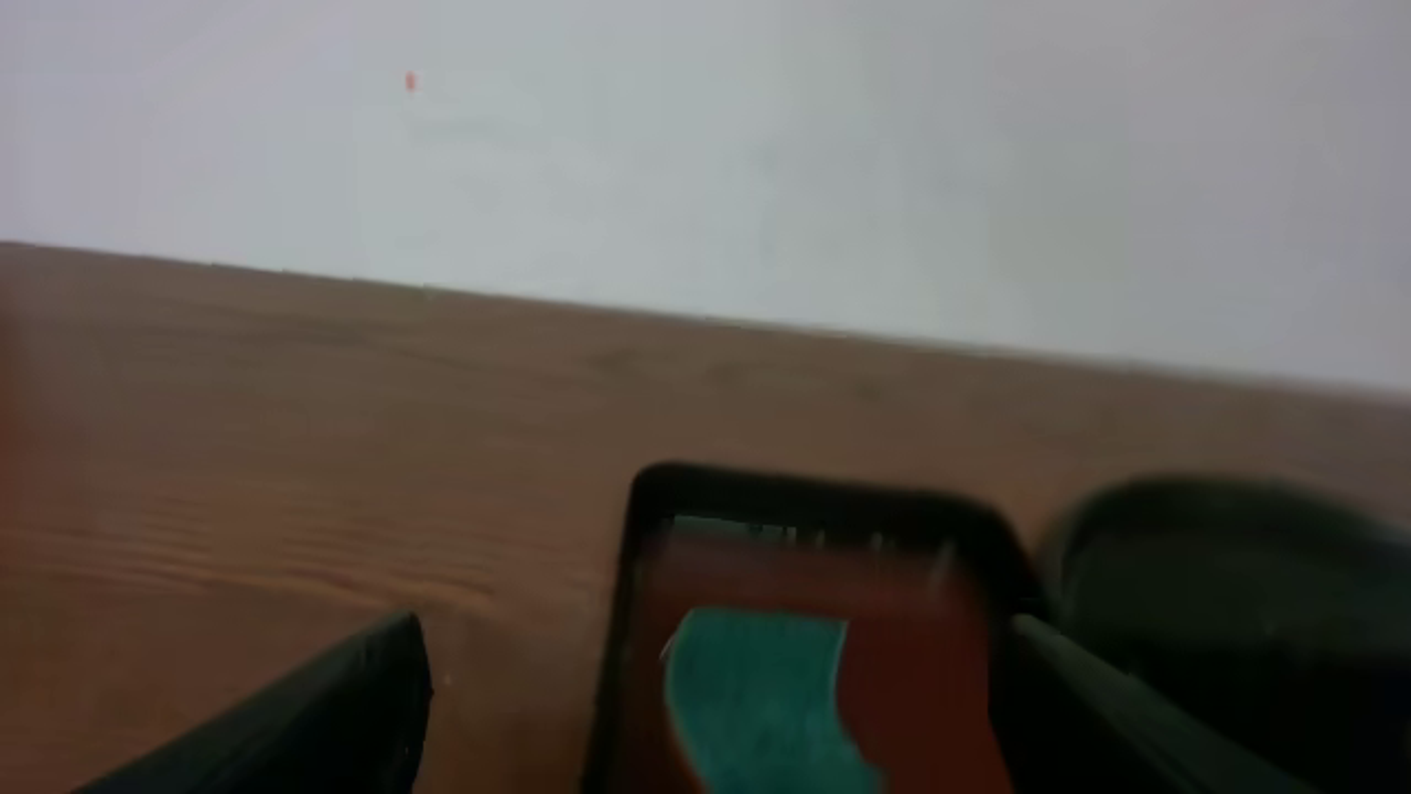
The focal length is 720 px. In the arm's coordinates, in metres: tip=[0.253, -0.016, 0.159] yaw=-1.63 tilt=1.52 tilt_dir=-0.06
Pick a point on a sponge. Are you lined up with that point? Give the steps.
Sponge: at (759, 684)
Where the gripper would land if lowered straight down: below the picture
Offset right in the picture ≈ 0.042 m
Offset up in the picture ≈ 0.132 m
Picture right, in the arm's axes = (cos(yaw), sin(yaw)) = (cos(-1.63), sin(-1.63)) = (-0.059, -0.998)
Picture up, in the arm's axes = (-sin(yaw), cos(yaw)) = (0.998, -0.059)
Move = offset right × picture right + offset up × picture up = 0.042 × (-0.059, -0.998) + 0.132 × (0.998, -0.059) = (0.129, -0.050) m
Target = tip + move = (0.253, -0.016) + (0.129, -0.050) = (0.382, -0.066) m
Distance to move = √(0.129² + (-0.050)²) = 0.138 m
Lined up (within 0.02 m)? 0.138 ≥ 0.02, so no
